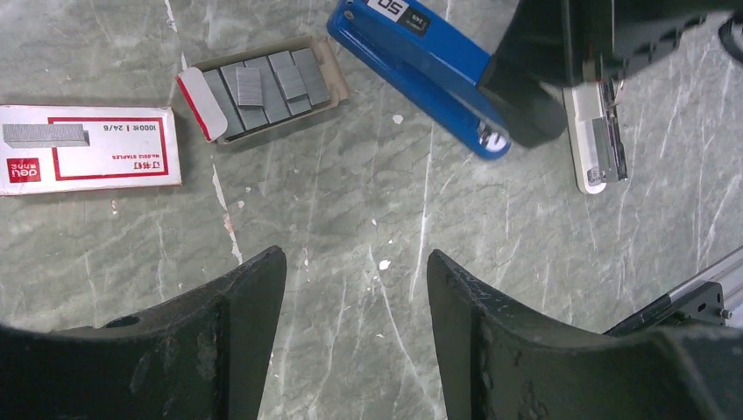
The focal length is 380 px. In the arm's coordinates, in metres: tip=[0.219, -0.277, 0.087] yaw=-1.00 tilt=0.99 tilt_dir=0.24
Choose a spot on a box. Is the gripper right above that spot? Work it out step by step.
Box: pixel (88, 149)
Going straight down, the gripper lands at: (299, 244)
Gap right in the image ≈ -0.100 m
Gap up in the image ≈ 0.044 m
Image right, in the arm's axes = (cos(yaw), sin(yaw)) = (cos(-1.00), sin(-1.00)) = (0.540, -0.841)
Image up, in the arm's axes = (-sin(yaw), cos(yaw)) = (0.841, 0.540)
Move = gap right · image right + gap up · image up = -0.100 · (0.540, -0.841) + 0.044 · (0.841, 0.540) = (-0.017, 0.108) m
Target = tip + move = (0.219, -0.277) + (-0.017, 0.108) = (0.202, -0.169) m
Distance to move = √((-0.017)² + 0.108²) = 0.109 m
Lined up (within 0.02 m)? 0.109 ≥ 0.02, so no
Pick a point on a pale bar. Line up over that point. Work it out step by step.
Pale bar: pixel (598, 144)
Going straight down, the gripper lands at: (299, 244)
Gap right in the image ≈ 0.238 m
Gap up in the image ≈ 0.079 m
Image right, in the arm's axes = (cos(yaw), sin(yaw)) = (cos(-1.00), sin(-1.00)) = (0.540, -0.841)
Image up, in the arm's axes = (-sin(yaw), cos(yaw)) = (0.841, 0.540)
Move = gap right · image right + gap up · image up = 0.238 · (0.540, -0.841) + 0.079 · (0.841, 0.540) = (0.195, -0.157) m
Target = tip + move = (0.219, -0.277) + (0.195, -0.157) = (0.414, -0.434) m
Distance to move = √(0.195² + (-0.157)²) = 0.250 m
Lined up to begin with (within 0.02 m)? 0.250 ≥ 0.02, so no
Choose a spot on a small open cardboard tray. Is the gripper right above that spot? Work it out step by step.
Small open cardboard tray: pixel (336, 87)
Going straight down, the gripper lands at: (299, 244)
Gap right in the image ≈ 0.018 m
Gap up in the image ≈ 0.093 m
Image right, in the arm's axes = (cos(yaw), sin(yaw)) = (cos(-1.00), sin(-1.00)) = (0.540, -0.841)
Image up, in the arm's axes = (-sin(yaw), cos(yaw)) = (0.841, 0.540)
Move = gap right · image right + gap up · image up = 0.018 · (0.540, -0.841) + 0.093 · (0.841, 0.540) = (0.088, 0.035) m
Target = tip + move = (0.219, -0.277) + (0.088, 0.035) = (0.307, -0.242) m
Distance to move = √(0.088² + 0.035²) = 0.095 m
Lined up (within 0.02 m)? 0.095 ≥ 0.02, so no
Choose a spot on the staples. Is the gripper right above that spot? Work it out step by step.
Staples: pixel (263, 86)
Going straight down, the gripper lands at: (299, 244)
Gap right in the image ≈ -0.024 m
Gap up in the image ≈ 0.087 m
Image right, in the arm's axes = (cos(yaw), sin(yaw)) = (cos(-1.00), sin(-1.00)) = (0.540, -0.841)
Image up, in the arm's axes = (-sin(yaw), cos(yaw)) = (0.841, 0.540)
Move = gap right · image right + gap up · image up = -0.024 · (0.540, -0.841) + 0.087 · (0.841, 0.540) = (0.060, 0.067) m
Target = tip + move = (0.219, -0.277) + (0.060, 0.067) = (0.279, -0.210) m
Distance to move = √(0.060² + 0.067²) = 0.090 m
Lined up (within 0.02 m)? 0.090 ≥ 0.02, so no
